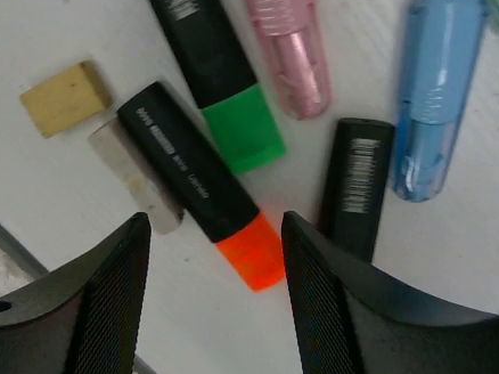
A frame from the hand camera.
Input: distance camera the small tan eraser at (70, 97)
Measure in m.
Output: ~0.187 meters
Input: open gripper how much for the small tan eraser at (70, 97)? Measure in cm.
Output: ~2.1 centimeters
